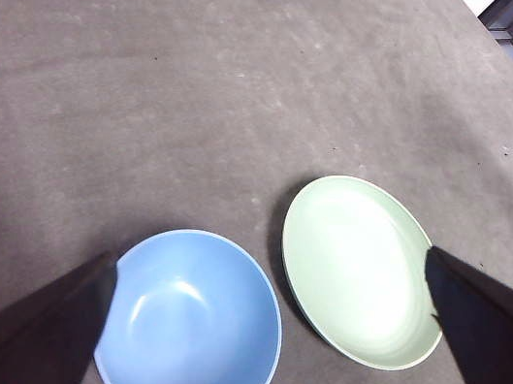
Q: Operator check: the blue bowl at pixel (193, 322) left or right of TCP?
A: Left.
Q: Operator check: the green plate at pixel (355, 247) left or right of TCP?
A: Right.
Q: Determine the axial distance between the fingertips and the green plate. Give it in inches.
A: 12.2 inches.
Q: How far forward until the jaws are level with the blue bowl? Give it in inches.
A: 7.2 inches.
